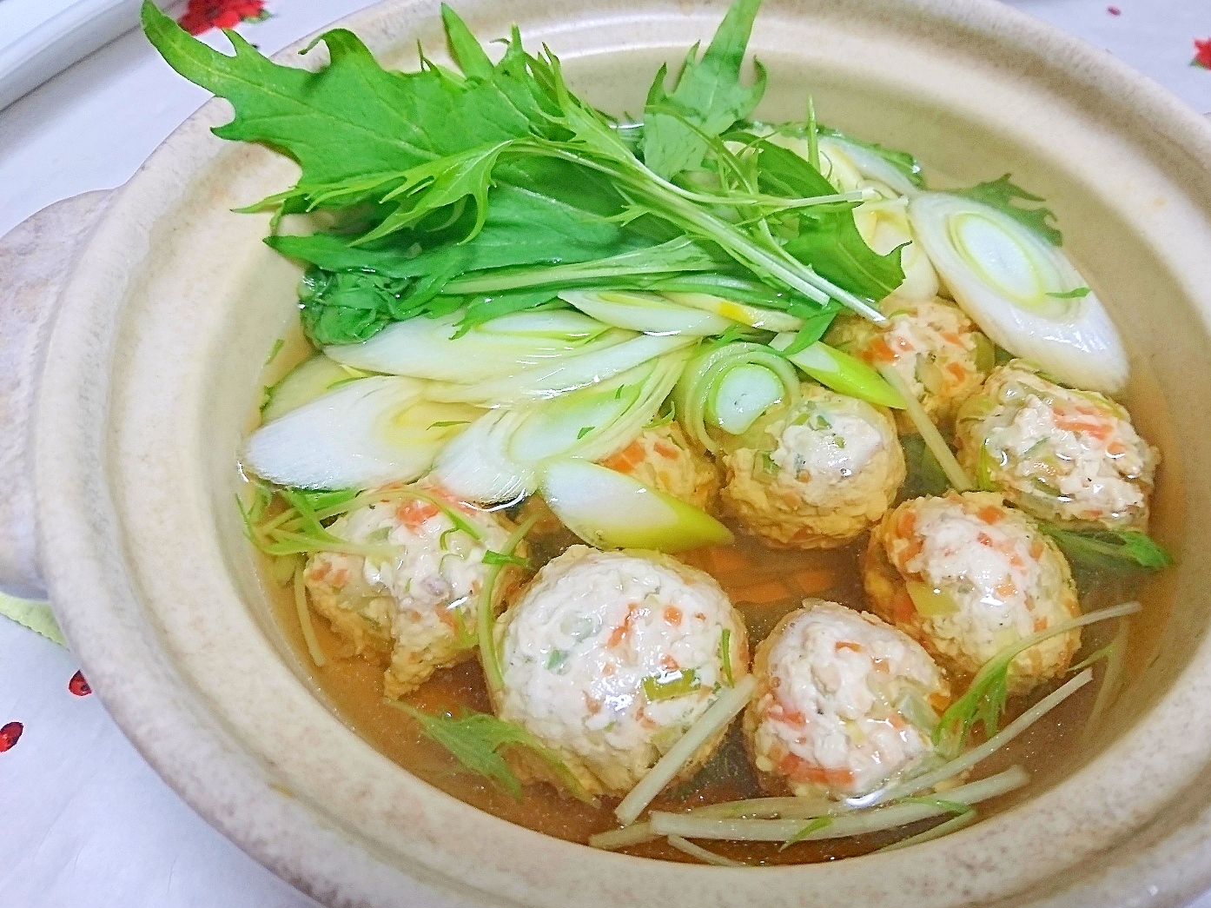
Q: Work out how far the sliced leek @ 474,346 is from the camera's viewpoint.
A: about 229 millimeters
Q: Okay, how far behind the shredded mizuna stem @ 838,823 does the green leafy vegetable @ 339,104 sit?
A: about 36 millimeters
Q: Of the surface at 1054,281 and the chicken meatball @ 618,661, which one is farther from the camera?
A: the surface at 1054,281
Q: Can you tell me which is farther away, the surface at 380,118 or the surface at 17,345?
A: the surface at 380,118
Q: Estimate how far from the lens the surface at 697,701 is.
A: about 183 millimeters
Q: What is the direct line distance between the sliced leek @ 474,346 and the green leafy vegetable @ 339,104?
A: about 51 millimeters
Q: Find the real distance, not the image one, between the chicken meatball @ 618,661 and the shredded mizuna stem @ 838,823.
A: about 42 millimeters
